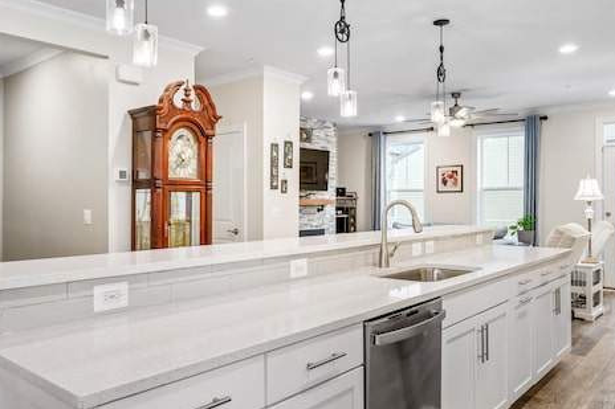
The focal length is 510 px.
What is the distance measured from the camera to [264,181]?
536 cm

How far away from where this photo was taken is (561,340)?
12.3 feet

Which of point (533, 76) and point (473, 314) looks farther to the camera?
point (533, 76)

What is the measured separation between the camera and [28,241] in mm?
4983

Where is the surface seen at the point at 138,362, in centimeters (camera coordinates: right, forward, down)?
(-41, 121, 38)

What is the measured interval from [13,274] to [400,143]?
854 centimetres

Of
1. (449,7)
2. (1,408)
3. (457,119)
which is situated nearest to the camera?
(1,408)

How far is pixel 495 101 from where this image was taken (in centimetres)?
722

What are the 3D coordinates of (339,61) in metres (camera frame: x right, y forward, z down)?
(0.32, 5.15, -1.44)

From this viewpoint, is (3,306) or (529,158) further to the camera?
(529,158)

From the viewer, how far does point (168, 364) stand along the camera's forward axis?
3.92 ft

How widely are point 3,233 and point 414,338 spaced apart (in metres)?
5.14

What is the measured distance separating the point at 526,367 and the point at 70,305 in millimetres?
2661

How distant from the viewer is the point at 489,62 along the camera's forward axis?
523 cm

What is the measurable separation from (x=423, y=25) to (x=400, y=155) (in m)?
5.59

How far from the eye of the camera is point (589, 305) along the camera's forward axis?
5401 mm

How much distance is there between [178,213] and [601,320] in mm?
4455

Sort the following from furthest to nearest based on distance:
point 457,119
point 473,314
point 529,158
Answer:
point 529,158, point 457,119, point 473,314

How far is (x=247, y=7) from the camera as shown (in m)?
3.66

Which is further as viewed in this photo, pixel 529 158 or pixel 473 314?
pixel 529 158

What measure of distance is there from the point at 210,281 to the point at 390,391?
793mm

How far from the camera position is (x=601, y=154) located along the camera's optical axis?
7355 millimetres

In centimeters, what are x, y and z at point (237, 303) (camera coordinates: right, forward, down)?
(-26, 188, 37)
